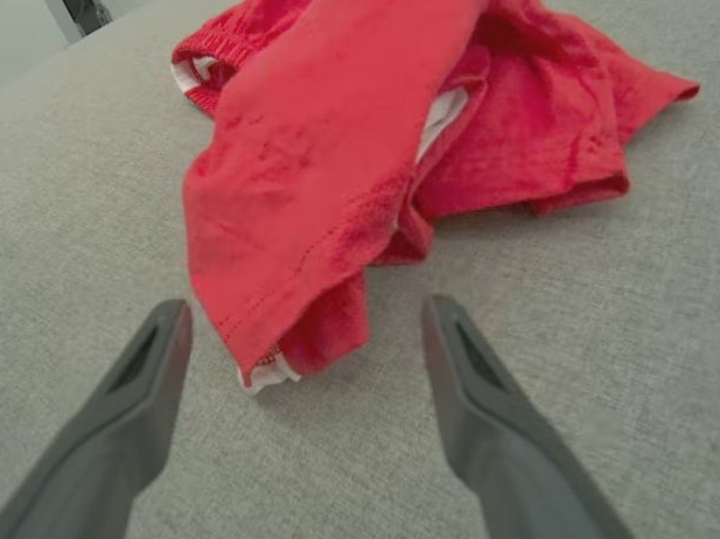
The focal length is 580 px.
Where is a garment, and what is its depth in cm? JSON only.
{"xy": [352, 141], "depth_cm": 16.5}
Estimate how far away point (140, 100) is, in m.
0.391
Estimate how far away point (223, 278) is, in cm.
18.3
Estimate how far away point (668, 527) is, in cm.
13.6
